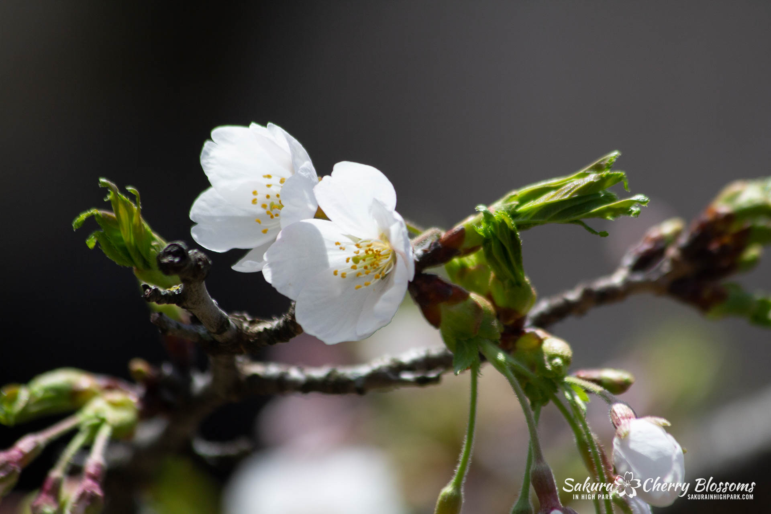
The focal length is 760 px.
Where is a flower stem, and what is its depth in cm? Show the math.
Pixel: (469, 431)
Endpoints: (459, 486), (478, 360)
Size in the image = sqrt((478 - 459)^2 + (486 - 360)^2) = 127 px
Real size: about 2.2 cm
Distance = focal length * real size / size in the image = 760 * 2.2 / 127 = 13.2 cm
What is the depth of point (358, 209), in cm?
12.9
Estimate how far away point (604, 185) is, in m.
0.131
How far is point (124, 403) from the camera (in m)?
0.176
